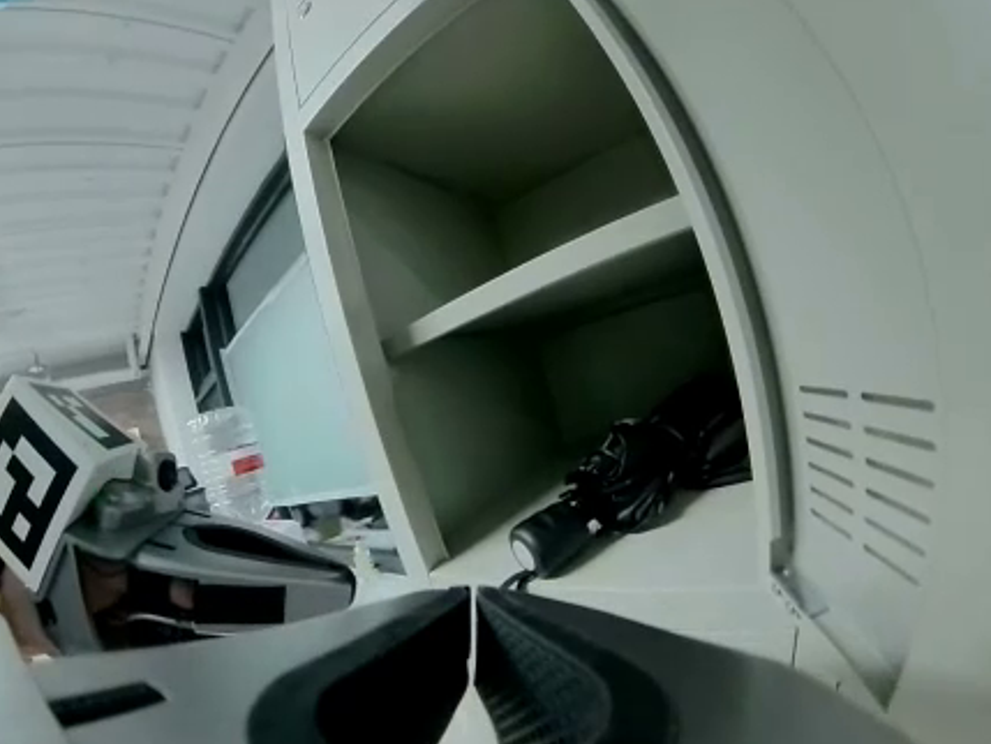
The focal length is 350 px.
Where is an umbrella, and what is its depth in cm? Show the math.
Location: (631, 470)
Opposite edges: (602, 442), (645, 527)
Apparent size = √((645 − 602)² + (527 − 442)²) = 95 px
Actual size ≈ 7.1 cm
Depth = focal length × actual size ÷ apparent size = 350 × 7.1 ÷ 95 = 26.2 cm
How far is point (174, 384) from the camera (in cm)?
265.2
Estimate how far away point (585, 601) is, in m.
0.199
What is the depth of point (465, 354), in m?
0.420
